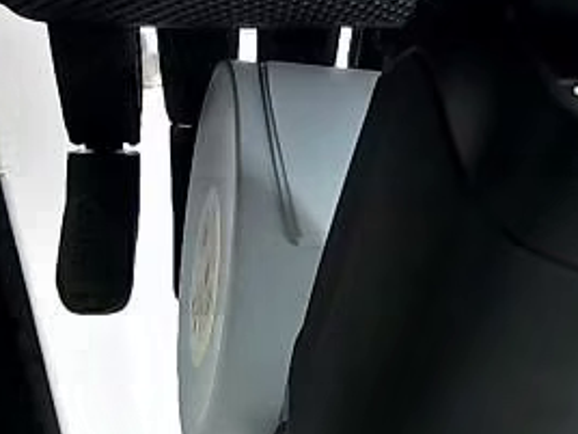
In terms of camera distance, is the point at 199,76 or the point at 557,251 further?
the point at 199,76

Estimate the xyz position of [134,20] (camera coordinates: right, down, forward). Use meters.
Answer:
(-0.023, -0.029, 0.095)

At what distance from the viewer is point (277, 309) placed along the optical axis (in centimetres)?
10.4

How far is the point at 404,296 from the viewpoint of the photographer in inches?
2.49

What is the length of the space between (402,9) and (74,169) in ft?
0.297

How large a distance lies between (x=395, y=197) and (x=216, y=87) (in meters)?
0.075

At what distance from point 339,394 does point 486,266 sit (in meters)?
0.027

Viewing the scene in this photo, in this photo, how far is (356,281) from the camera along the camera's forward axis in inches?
2.72

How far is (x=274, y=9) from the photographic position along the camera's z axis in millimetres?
91

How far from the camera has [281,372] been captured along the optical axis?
0.107 metres

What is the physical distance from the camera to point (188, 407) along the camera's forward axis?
127 millimetres

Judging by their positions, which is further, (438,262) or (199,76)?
(199,76)

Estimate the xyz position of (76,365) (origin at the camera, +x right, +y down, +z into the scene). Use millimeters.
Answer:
(-98, 68, 302)

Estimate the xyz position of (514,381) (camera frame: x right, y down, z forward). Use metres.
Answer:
(0.020, 0.014, 0.060)

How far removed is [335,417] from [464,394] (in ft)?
0.059

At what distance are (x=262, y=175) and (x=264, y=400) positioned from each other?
37 mm

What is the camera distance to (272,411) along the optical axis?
0.111 metres

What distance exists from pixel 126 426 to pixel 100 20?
259 millimetres

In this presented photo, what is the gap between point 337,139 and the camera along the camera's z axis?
112 mm

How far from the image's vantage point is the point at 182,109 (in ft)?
0.470

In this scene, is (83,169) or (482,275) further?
(83,169)
